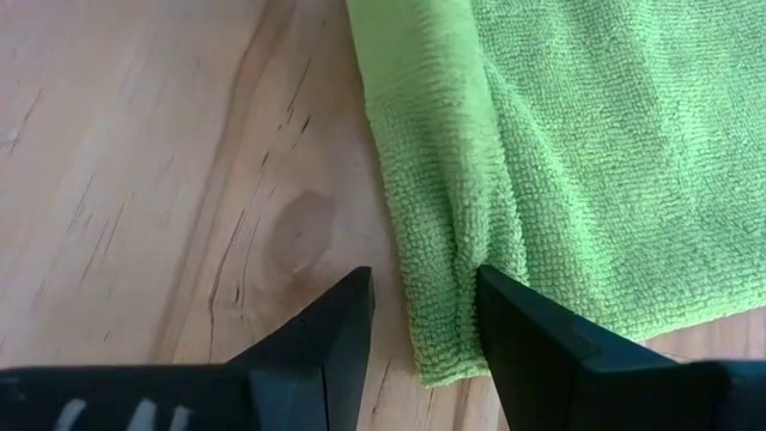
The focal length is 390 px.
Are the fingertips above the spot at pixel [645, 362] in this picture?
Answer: Yes.
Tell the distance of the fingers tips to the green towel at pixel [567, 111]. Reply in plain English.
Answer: 7.2 cm, roughly.
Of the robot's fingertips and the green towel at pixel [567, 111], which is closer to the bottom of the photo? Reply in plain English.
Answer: The robot's fingertips are closer to the bottom edge than the green towel at pixel [567, 111].
